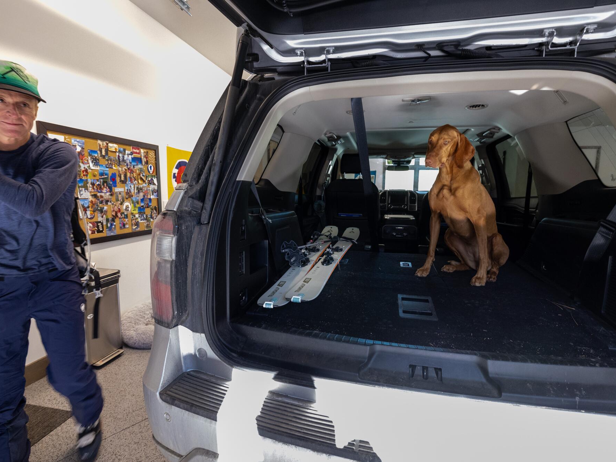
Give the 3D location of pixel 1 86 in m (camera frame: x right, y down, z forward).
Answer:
(-1.48, -0.70, 1.43)

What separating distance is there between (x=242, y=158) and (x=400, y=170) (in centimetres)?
450

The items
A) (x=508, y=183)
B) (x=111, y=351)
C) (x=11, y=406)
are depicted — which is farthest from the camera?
(x=508, y=183)

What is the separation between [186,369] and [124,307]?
268 centimetres

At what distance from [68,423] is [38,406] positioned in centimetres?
38

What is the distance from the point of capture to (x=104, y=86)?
3050 mm

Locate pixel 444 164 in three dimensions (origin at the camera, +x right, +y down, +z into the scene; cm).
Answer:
(110, -53, 234)

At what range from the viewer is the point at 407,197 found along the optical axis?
4730 mm

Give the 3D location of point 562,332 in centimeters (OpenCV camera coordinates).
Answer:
(126, 51, 144)

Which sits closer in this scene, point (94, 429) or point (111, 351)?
point (94, 429)

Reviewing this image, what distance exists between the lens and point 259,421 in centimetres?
100

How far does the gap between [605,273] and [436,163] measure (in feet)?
4.01

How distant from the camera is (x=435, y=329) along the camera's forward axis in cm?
146

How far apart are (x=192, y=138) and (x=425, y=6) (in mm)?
4065

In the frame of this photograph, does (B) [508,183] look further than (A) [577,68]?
Yes

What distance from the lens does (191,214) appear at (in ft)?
4.12

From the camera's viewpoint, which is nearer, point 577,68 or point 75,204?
point 577,68

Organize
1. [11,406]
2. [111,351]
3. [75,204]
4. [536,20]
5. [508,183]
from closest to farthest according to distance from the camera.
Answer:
[536,20] → [11,406] → [75,204] → [111,351] → [508,183]

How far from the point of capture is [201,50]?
4399 mm

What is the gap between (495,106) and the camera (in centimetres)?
274

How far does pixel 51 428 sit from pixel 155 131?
317cm

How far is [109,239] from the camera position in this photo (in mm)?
3148

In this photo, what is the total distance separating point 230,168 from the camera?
137 centimetres
